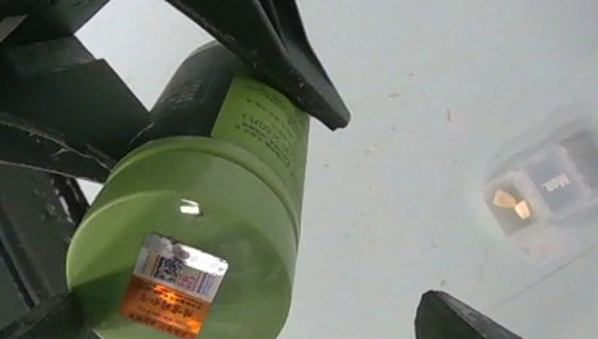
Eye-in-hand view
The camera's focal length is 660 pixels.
Question: What's the camera depth reading for the spot at pixel (409, 77)?
Answer: 45 cm

Question: What's nearer the camera in this picture, the spot at pixel (270, 26) or the spot at pixel (490, 164)?
Answer: The spot at pixel (270, 26)

Question: dist the spot at pixel (270, 26) to the spot at pixel (5, 264)?
Answer: 36 cm

Question: What is the distance between the camera and the spot at pixel (571, 336)?
Answer: 42 cm

Question: Roughly how far is the spot at pixel (571, 336) from the spot at pixel (490, 164) in the actual scene?
Answer: 12 cm

